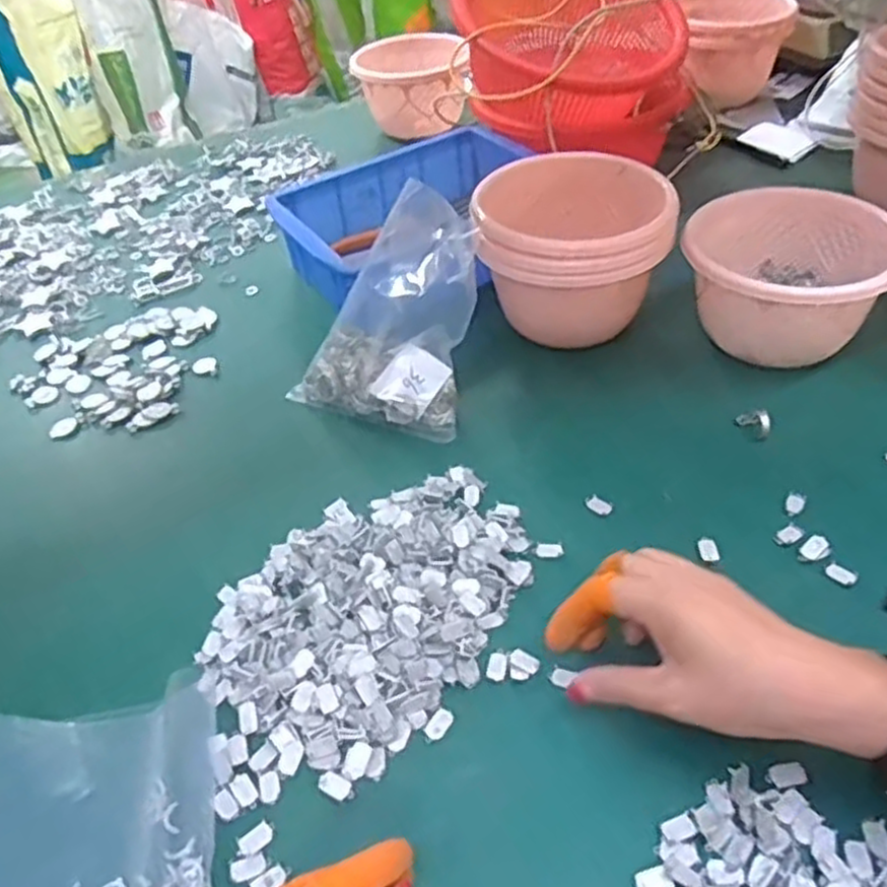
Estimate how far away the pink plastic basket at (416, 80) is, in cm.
93.1
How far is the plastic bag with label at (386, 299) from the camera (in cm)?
55.8
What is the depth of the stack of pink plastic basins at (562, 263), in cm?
61.7
